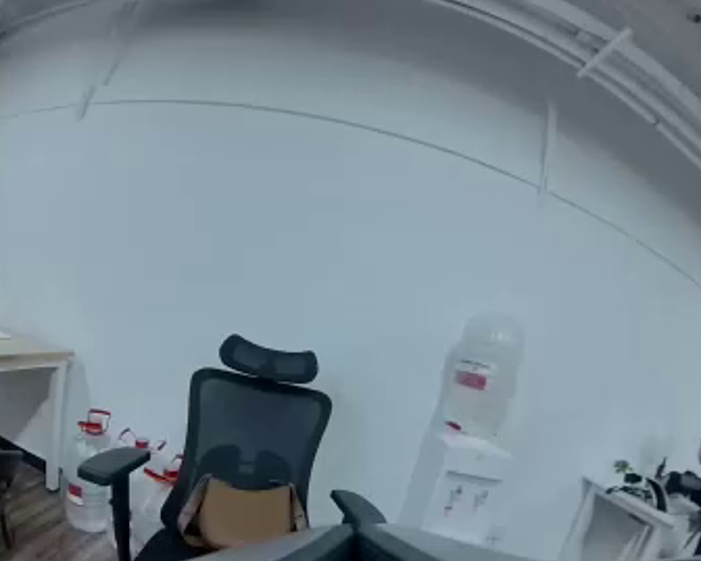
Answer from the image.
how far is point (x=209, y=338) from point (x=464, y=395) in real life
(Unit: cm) 109.5 cm.
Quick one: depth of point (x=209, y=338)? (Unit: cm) 129.0 cm.
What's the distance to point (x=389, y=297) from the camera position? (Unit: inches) 53.8 in.
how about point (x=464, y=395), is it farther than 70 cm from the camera Yep.
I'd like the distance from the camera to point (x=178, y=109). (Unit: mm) 1521 mm.
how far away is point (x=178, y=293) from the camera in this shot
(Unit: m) 1.324 m.
